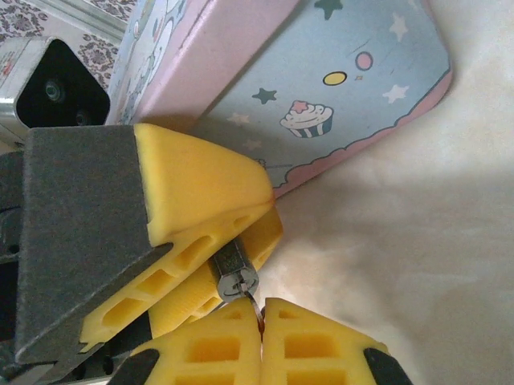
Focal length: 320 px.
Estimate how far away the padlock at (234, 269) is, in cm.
10.1
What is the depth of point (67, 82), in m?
0.132
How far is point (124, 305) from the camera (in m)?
0.083
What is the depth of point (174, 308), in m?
0.112
